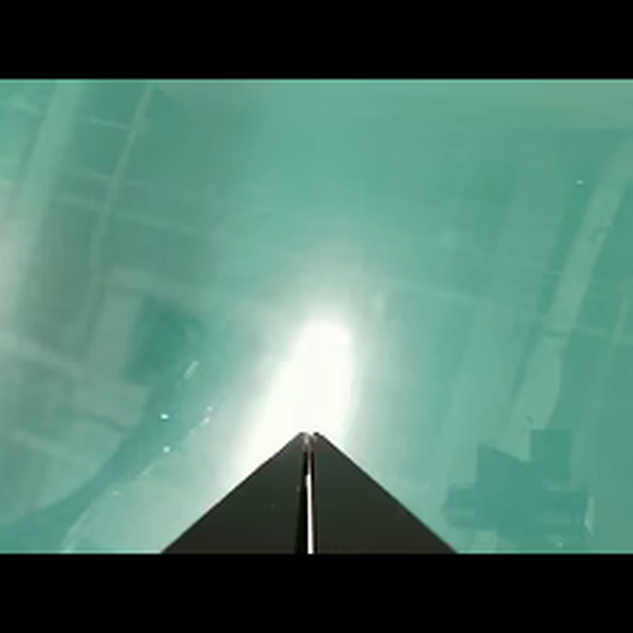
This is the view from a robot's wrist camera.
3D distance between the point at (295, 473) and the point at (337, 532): 1.1 inches
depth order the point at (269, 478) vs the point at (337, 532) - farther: The point at (269, 478)
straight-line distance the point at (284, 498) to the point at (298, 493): 0.3 inches
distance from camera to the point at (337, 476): 5.4 inches
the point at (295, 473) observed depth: 5.5 inches
